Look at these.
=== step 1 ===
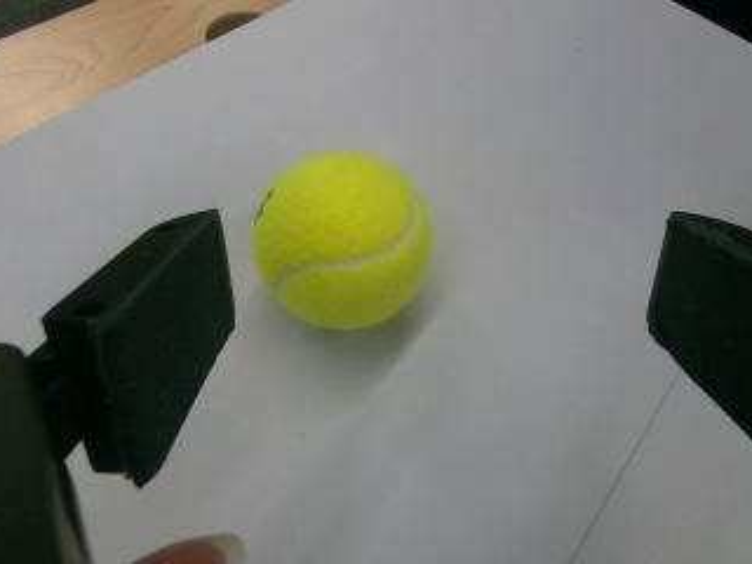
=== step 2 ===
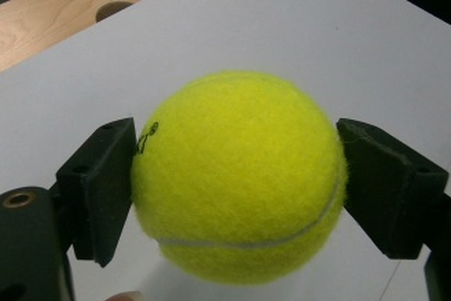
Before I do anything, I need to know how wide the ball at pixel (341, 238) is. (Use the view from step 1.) The ball at pixel (341, 238): about 0.062 metres.
